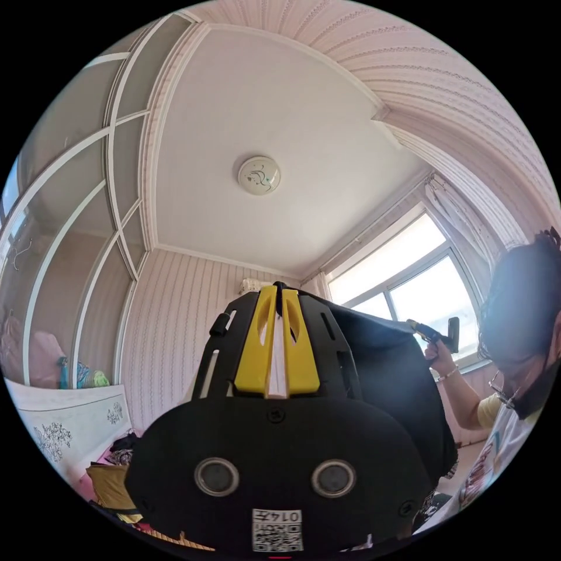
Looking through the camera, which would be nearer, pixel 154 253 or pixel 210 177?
pixel 210 177

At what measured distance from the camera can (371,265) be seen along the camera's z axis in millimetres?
2832

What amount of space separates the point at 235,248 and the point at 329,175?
70.78 inches

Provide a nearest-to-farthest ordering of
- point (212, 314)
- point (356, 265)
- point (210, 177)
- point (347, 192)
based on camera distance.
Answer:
point (210, 177)
point (347, 192)
point (212, 314)
point (356, 265)

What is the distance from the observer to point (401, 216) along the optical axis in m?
2.147

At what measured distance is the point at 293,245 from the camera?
2.774 m

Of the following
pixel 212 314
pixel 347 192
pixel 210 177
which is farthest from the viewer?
pixel 212 314

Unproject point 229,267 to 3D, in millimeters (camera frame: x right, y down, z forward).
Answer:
(-972, -354, 2951)

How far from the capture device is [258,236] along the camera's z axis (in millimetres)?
2505

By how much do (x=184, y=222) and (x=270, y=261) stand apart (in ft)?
5.412

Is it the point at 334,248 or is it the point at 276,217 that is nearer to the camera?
the point at 276,217

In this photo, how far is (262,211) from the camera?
209.0 cm

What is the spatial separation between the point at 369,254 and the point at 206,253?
300.0cm

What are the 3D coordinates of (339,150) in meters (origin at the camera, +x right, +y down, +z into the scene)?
(0.651, -1.528, 1.413)

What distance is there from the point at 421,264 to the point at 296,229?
2.065 meters

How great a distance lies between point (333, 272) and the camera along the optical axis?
3257mm

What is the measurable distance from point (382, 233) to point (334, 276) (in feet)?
4.145

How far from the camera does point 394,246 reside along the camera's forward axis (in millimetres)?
2528

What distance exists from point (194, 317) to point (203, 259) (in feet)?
3.509

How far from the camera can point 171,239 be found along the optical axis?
7.349 ft

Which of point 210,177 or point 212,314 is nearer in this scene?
point 210,177

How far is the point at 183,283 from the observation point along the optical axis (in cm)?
239.8

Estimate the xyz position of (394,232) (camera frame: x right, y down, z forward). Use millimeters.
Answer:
(2018, -974, 2474)
